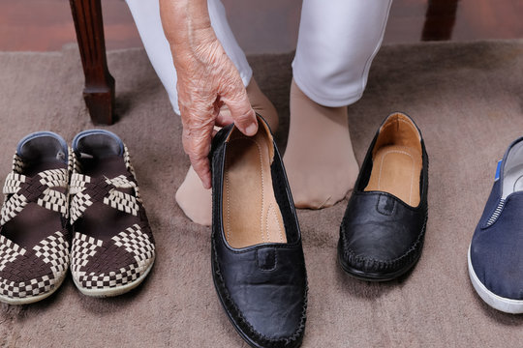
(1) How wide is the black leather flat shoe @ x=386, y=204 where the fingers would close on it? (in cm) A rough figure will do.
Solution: About 8 centimetres.
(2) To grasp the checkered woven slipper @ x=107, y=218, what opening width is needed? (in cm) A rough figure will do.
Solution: About 8 centimetres.
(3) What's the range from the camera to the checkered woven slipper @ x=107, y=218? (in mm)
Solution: About 935 millimetres.
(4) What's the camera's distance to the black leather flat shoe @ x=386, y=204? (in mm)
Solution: About 904 millimetres.
